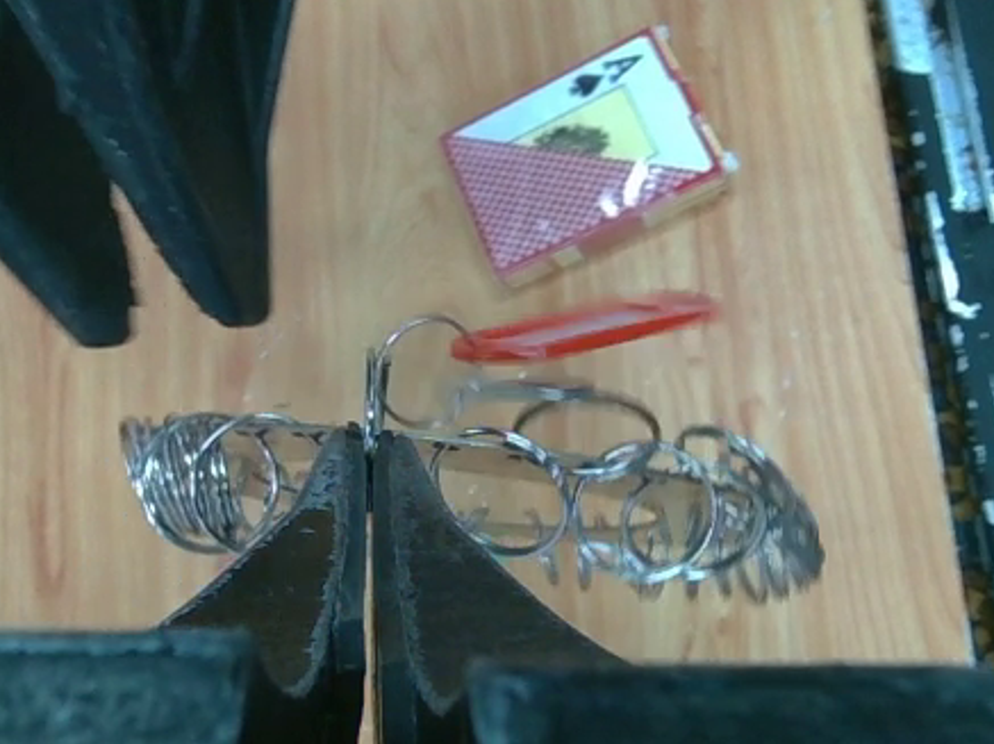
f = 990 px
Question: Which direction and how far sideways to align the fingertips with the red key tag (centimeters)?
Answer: right: 7.4 cm

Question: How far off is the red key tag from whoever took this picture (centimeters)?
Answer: 37.3 cm

